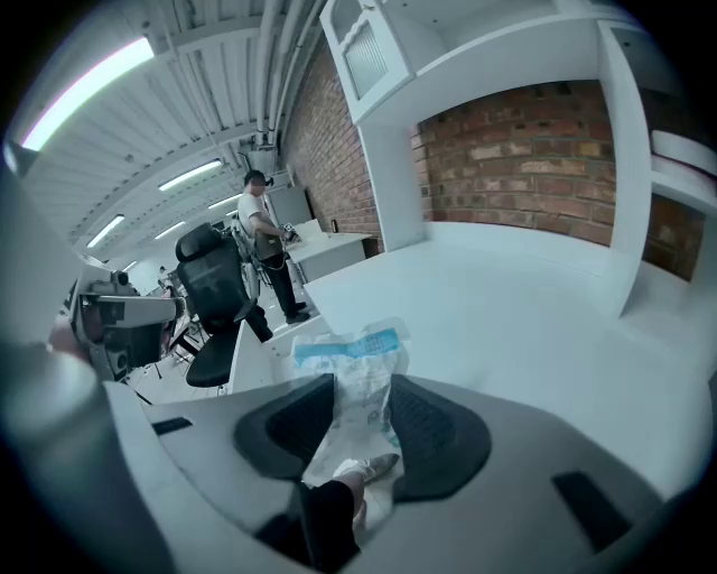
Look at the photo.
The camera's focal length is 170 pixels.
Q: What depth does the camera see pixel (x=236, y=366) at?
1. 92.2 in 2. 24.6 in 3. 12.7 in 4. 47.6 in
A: 3. 12.7 in
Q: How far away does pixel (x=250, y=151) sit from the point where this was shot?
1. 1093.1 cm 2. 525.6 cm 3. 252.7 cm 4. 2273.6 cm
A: 3. 252.7 cm
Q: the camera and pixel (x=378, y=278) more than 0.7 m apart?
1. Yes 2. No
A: 2. No
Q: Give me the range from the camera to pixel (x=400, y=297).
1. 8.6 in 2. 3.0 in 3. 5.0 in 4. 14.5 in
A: 4. 14.5 in
